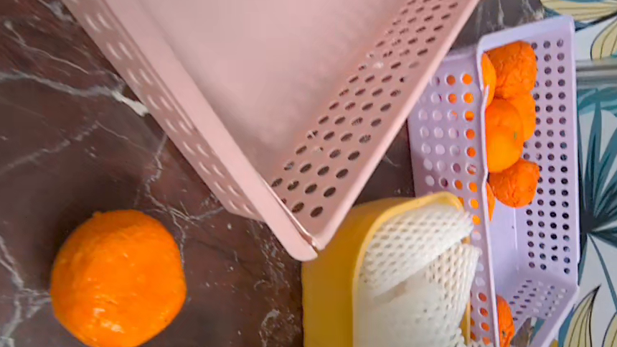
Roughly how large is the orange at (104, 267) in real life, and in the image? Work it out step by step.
Actual span ≈ 6.1 cm
Edge pixels: (71, 234), (164, 327)
Span in pixels = √((164 - 71)² + (327 - 234)²) = 132 px
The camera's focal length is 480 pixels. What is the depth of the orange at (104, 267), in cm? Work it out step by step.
Depth = focal length · actual span / span in pixels = 480 · 6.1 / 132 = 22.2 cm
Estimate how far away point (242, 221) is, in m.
0.325
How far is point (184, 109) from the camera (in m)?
0.200
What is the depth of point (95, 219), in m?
0.232
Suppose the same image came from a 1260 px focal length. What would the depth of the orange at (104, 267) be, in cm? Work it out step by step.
Depth = focal length · actual span / span in pixels = 1260 · 6.1 / 132 = 58.2 cm
